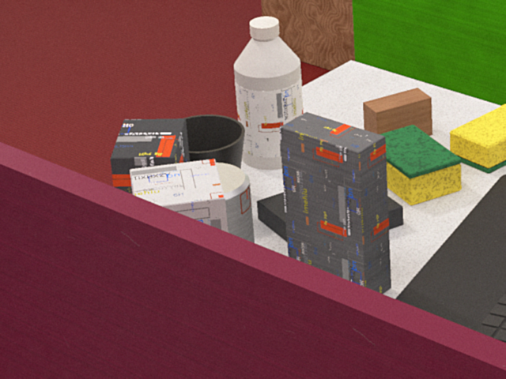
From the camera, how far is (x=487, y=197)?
1.909 m

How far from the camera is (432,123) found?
2057 millimetres

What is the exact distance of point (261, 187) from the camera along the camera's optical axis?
1.985 metres

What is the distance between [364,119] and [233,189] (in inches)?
13.28

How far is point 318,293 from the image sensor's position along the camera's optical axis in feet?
3.334

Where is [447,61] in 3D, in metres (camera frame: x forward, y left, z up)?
(3.212, -0.327, 0.215)

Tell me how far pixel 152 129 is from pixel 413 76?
1.493 metres

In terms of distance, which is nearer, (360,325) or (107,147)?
(360,325)

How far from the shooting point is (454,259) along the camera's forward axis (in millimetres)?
1806

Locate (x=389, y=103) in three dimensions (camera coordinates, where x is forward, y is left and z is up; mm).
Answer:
(2036, -146, 92)

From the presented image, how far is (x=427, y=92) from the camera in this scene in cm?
215.8

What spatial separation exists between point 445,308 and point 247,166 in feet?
1.227

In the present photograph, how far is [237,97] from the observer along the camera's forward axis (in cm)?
200.4

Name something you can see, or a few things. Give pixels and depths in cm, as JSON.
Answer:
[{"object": "sponge", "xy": [420, 166], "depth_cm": 192.2}, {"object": "bottle", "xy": [266, 92], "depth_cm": 197.5}]

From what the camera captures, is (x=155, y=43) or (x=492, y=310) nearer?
(x=492, y=310)

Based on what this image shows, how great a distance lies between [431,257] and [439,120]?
1.029 feet

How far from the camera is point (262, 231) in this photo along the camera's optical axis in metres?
1.902

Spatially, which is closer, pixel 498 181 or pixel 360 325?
pixel 360 325
